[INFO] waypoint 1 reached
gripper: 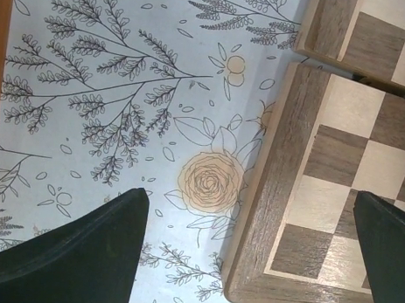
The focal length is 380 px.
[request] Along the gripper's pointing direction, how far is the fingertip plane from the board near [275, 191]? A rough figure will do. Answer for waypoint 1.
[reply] ~0.04 metres.
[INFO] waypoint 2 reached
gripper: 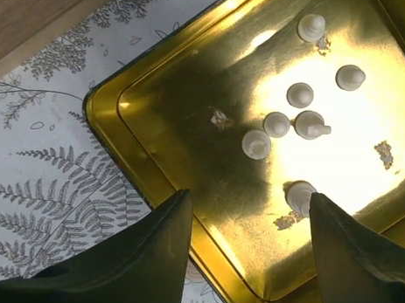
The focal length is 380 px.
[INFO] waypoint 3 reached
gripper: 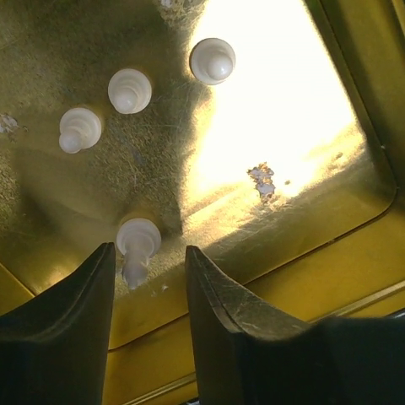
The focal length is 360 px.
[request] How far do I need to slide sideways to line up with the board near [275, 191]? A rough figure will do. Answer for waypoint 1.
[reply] Right 0.01 metres.
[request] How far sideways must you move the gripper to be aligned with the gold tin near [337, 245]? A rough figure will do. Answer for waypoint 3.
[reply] Right 0.08 metres.
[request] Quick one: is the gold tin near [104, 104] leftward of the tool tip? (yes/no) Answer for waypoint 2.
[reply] Yes.
